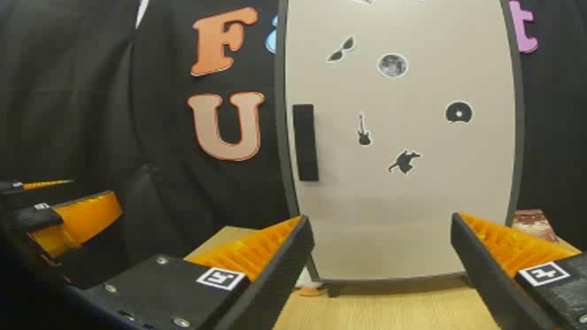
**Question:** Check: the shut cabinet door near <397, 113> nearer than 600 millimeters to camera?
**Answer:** Yep.

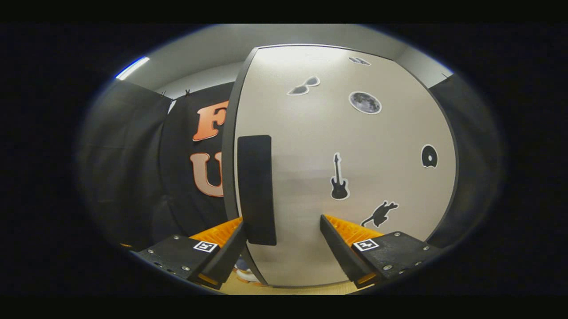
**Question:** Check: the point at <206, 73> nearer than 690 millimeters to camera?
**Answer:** Nope.

